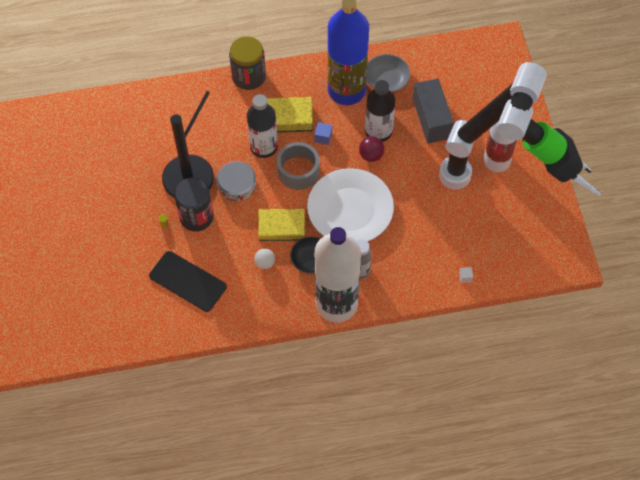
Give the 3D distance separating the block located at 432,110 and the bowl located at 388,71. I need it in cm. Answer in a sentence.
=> The vector from the block located at 432,110 to the bowl located at 388,71 has a length of 18 cm.
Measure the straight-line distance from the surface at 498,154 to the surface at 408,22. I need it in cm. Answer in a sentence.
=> distance from the surface at 498,154 to the surface at 408,22 is roughly 135 cm
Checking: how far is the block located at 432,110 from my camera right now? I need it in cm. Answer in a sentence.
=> The depth of the block located at 432,110 is 260 cm.
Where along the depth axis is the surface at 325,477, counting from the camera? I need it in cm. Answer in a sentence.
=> The surface at 325,477 sits 311 cm from the camera.
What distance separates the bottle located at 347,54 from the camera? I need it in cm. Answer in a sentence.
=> As far as I can tell, the bottle located at 347,54 is 251 cm from the camera.
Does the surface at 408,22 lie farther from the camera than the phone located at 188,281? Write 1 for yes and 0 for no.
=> 1
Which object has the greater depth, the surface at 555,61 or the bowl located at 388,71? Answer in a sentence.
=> Checking the surface at 555,61 against the bowl located at 388,71, the farther from the camera turns out to be the surface at 555,61.
